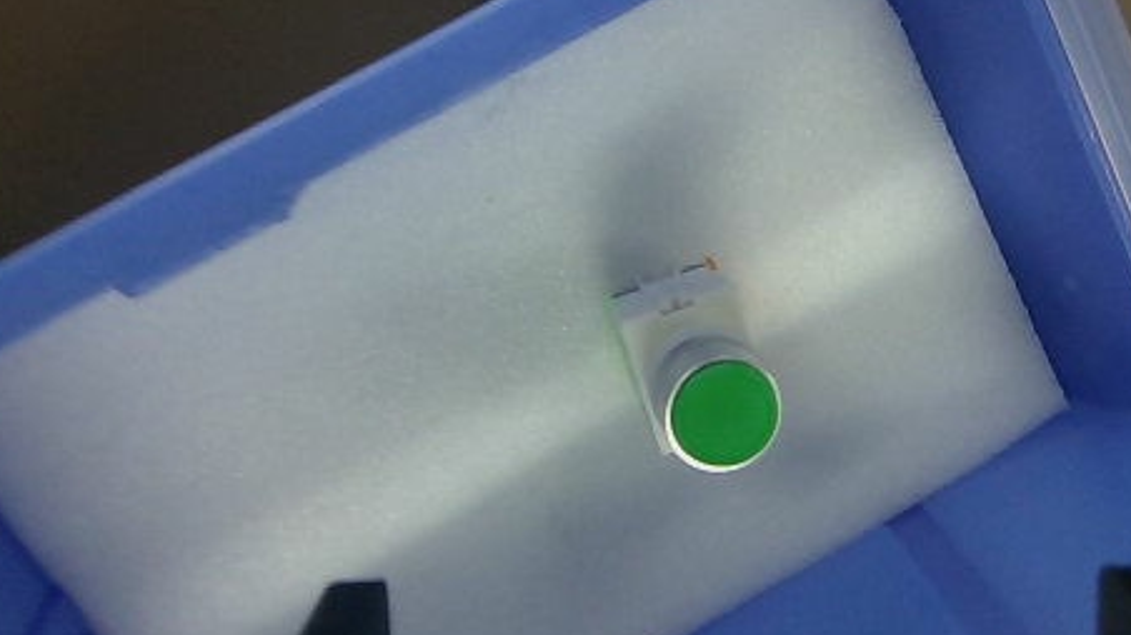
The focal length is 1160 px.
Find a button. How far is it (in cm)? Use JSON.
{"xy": [719, 408], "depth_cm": 30.3}
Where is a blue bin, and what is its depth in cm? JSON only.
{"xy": [1019, 48], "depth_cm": 28.5}
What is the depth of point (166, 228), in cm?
19.4
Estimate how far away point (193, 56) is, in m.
0.32
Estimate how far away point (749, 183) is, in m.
0.33
